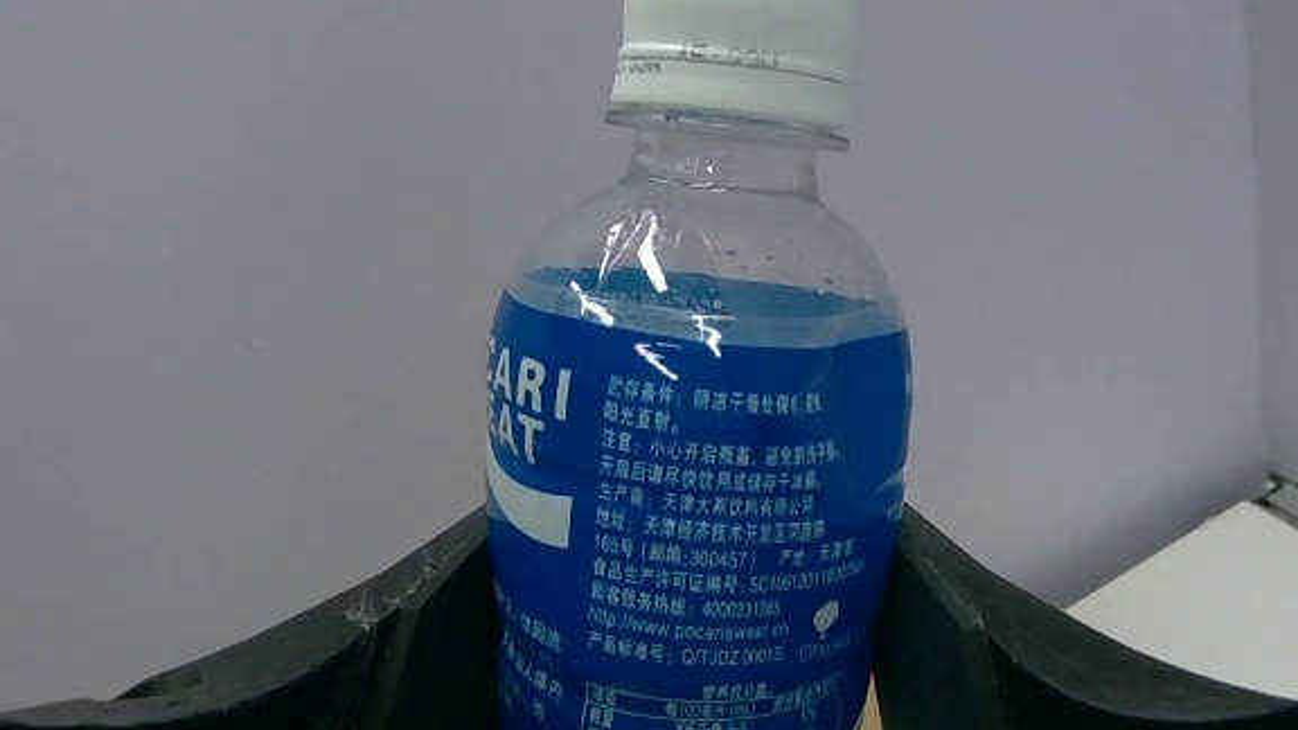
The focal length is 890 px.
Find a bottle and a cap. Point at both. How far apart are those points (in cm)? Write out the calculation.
Bottle: pixel (699, 375), depth: about 9.5 cm
Cap: pixel (738, 14), depth: about 10.6 cm
Difference in the image plane: about 4.4 cm
Depth difference = 10.6 - 9.5 = 1.1 cm
Straight-line distance = sqrt(difference in the image plane^2 + depth difference^2) = sqrt(4.4^2 + 1.1^2) = 4.5 cm
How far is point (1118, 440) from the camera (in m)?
0.601
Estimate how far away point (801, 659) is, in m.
0.102
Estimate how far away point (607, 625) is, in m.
0.099
